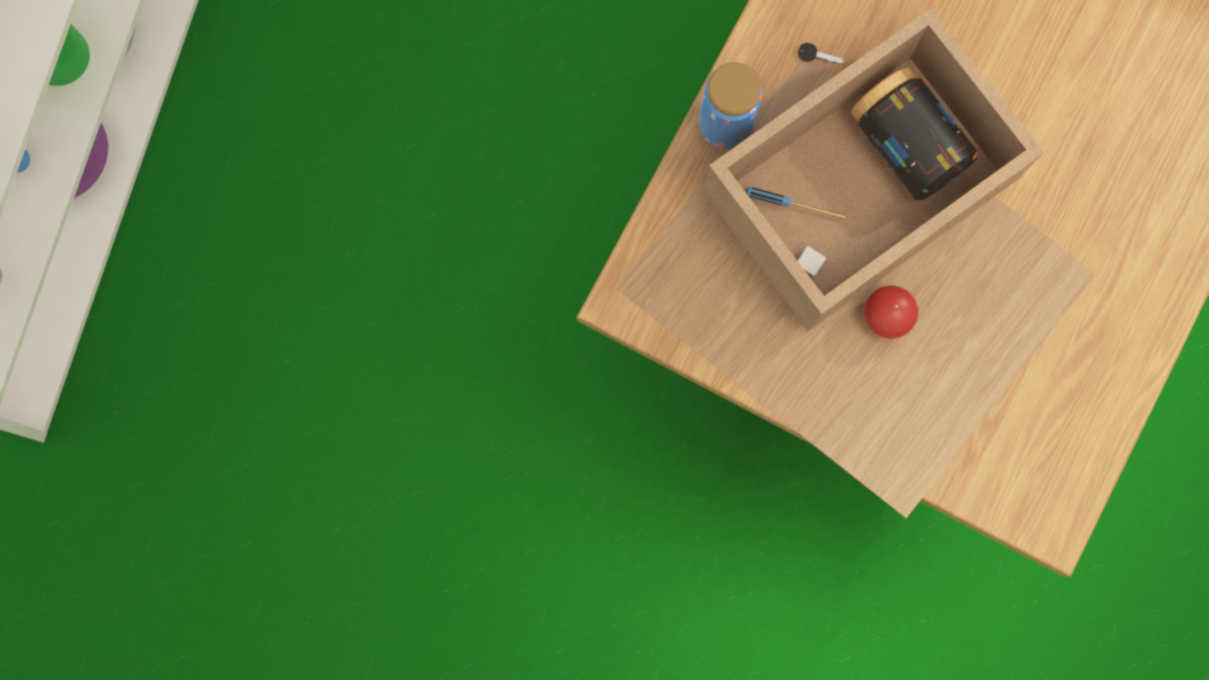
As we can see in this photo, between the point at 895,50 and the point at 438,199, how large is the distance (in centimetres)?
107.1

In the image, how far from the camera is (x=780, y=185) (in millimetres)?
2000

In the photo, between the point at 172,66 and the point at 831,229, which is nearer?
the point at 831,229

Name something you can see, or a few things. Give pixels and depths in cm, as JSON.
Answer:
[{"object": "cube", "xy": [811, 261], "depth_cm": 196.2}, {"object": "screwdriver", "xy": [781, 200], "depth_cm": 198.6}]

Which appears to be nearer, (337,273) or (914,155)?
(914,155)

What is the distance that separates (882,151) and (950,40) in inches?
5.59

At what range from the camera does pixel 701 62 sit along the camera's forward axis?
2.846m

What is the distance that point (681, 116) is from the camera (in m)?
2.833

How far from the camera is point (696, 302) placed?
6.505 feet

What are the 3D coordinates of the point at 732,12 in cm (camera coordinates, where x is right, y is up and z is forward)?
(20.9, 53.4, 285.9)

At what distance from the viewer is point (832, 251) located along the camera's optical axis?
198.9 cm

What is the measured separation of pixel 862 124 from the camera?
6.421 ft

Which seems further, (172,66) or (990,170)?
(172,66)

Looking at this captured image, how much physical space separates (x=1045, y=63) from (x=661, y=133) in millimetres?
903

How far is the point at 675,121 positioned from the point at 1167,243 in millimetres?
1018

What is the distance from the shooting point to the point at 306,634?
270.6 centimetres

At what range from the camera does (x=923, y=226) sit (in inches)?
73.77

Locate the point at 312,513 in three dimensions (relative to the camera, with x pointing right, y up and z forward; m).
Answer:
(-0.456, -0.270, 2.735)
